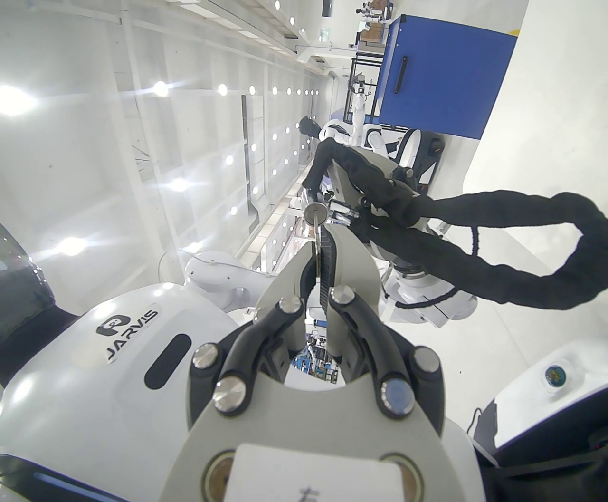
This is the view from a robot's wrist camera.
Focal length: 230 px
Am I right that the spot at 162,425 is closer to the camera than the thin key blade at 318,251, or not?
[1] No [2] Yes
1
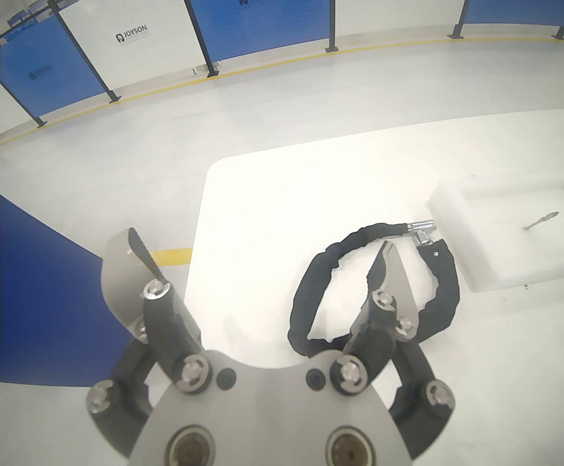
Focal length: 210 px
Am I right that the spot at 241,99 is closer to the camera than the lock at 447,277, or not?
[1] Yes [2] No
2
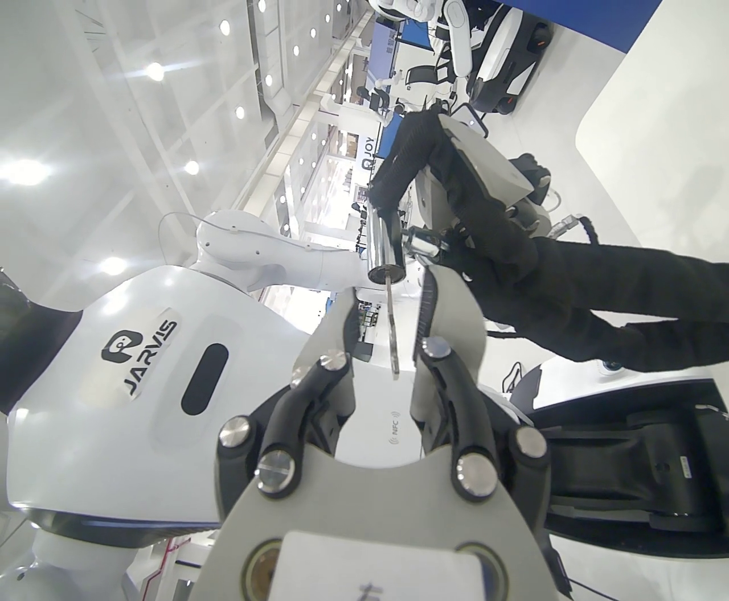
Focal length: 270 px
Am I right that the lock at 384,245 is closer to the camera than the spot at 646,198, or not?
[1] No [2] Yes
2
